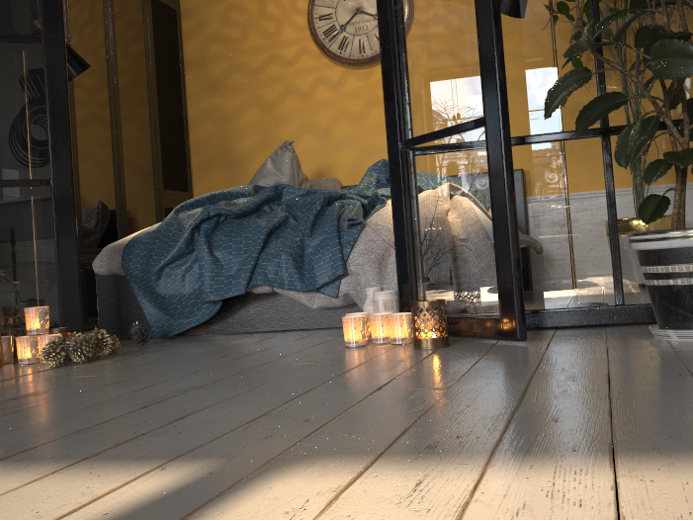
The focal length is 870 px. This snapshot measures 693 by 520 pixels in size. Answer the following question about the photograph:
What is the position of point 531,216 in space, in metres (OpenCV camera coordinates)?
(0.62, -0.15, 2.92)

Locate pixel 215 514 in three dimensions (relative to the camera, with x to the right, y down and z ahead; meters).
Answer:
(-0.15, 0.29, 1.01)

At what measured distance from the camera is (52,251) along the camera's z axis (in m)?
3.36

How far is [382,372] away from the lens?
7.04 feet

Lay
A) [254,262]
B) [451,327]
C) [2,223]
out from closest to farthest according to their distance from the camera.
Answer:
[451,327] → [2,223] → [254,262]

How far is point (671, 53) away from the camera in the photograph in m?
2.16

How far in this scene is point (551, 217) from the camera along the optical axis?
9.50 feet

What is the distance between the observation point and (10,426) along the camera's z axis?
175cm

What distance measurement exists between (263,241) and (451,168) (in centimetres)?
115

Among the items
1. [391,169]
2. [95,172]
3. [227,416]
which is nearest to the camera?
[227,416]

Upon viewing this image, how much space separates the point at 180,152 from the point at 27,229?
9.08ft

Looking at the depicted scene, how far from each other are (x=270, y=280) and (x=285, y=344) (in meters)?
0.51

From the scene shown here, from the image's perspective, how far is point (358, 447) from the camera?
1.30 meters

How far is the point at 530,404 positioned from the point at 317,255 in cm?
201

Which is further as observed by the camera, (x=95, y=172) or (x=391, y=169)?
(x=95, y=172)

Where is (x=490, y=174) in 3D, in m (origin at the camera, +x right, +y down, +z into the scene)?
(0.42, -0.25, 2.55)

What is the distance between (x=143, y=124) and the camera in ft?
18.2

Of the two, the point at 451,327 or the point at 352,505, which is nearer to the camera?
the point at 352,505

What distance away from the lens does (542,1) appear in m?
2.89

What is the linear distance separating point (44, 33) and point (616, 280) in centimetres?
231

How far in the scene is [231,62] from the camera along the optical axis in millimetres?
6071

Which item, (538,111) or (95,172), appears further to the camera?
(95,172)

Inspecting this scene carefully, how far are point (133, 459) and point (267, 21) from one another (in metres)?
5.04
